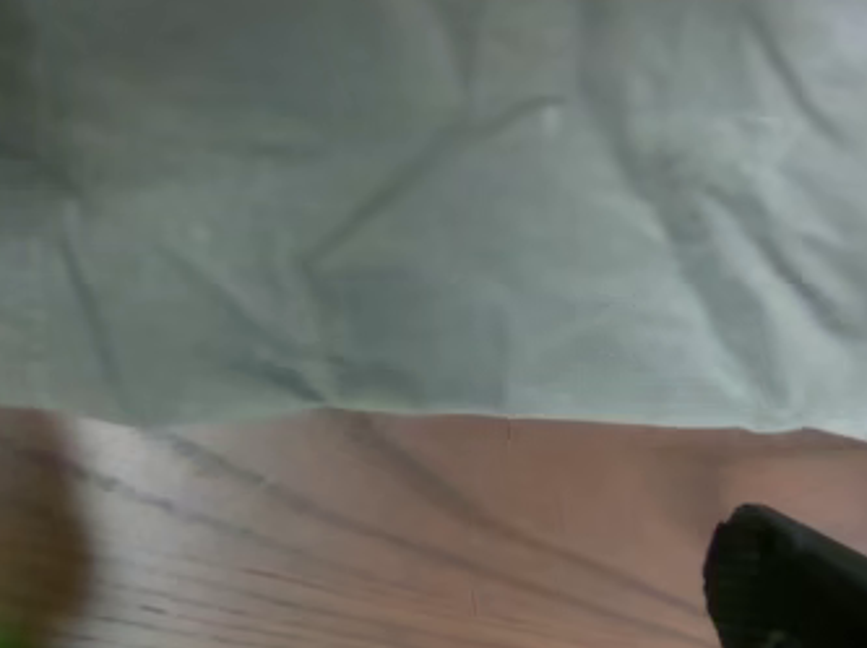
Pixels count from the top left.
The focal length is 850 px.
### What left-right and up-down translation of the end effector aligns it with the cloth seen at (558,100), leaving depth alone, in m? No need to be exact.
Right: 0.05 metres; up: 0.03 metres

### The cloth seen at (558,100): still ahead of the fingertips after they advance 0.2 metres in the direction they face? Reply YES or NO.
NO

